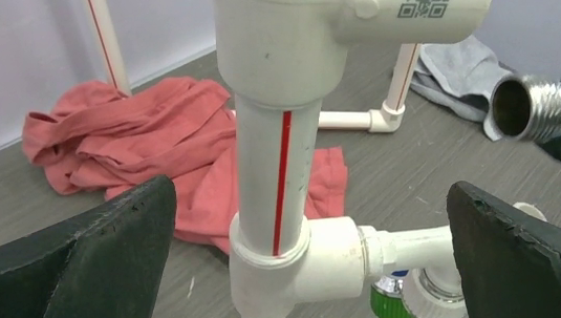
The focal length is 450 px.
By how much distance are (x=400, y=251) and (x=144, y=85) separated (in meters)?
0.603

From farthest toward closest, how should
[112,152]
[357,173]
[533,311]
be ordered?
1. [357,173]
2. [112,152]
3. [533,311]

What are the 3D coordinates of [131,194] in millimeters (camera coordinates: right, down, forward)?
(-40, 9, 126)

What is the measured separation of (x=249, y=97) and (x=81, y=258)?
0.168 ft

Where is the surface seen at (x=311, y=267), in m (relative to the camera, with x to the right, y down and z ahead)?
(0.014, 0.046, 0.195)

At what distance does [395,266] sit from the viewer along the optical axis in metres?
0.210

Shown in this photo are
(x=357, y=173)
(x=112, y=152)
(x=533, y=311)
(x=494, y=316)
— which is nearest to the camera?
(x=533, y=311)

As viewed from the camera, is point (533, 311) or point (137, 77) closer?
point (533, 311)

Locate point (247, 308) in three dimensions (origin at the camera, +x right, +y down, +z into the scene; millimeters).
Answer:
(-14, 68, 213)

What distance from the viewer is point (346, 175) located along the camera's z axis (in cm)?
59.8

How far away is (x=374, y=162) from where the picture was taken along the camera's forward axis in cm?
64.2

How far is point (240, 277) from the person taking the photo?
0.644 feet

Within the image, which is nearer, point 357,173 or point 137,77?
point 357,173

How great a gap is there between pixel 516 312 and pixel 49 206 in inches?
23.07

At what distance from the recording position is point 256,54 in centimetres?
10.2

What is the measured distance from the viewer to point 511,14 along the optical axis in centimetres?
76.7

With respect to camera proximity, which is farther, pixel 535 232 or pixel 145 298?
pixel 145 298

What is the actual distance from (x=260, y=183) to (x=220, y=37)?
0.056 meters

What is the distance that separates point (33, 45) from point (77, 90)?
0.305 feet

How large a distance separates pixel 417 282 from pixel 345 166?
1.232 ft

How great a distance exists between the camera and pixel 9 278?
74mm

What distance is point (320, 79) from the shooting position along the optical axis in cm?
10.8

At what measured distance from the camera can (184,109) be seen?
623 mm
